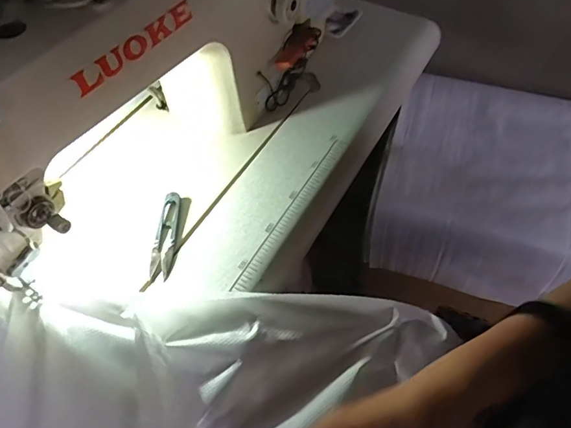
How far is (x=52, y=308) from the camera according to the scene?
43.2 centimetres

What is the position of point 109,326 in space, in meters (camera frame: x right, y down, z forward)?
(-0.157, 0.101, 0.414)

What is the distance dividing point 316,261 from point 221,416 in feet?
2.457

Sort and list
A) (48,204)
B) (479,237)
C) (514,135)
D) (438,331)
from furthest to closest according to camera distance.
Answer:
(514,135) → (479,237) → (438,331) → (48,204)

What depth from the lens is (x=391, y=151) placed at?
82.3 cm

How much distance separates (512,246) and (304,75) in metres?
0.433

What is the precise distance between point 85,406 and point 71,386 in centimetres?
2.3

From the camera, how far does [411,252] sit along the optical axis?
0.823 m

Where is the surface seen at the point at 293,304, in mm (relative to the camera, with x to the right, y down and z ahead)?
(9, 87, 439)

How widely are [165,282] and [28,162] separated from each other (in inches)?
6.65

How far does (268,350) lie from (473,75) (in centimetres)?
95.1

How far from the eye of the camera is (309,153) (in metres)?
0.549

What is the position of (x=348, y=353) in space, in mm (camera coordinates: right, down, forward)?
(62, 138, 443)

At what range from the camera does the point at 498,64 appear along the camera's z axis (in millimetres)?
1001

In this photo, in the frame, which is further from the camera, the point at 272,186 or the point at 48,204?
the point at 272,186

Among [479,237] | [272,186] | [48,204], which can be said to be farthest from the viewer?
[479,237]

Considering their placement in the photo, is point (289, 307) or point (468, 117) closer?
point (289, 307)

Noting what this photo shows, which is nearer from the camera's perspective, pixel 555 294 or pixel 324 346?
pixel 555 294

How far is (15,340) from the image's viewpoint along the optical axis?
1.323ft

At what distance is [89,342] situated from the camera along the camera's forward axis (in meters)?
0.404

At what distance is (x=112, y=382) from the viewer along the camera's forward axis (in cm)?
38.0

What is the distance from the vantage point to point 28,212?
34.4 centimetres

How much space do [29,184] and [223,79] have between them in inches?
9.45
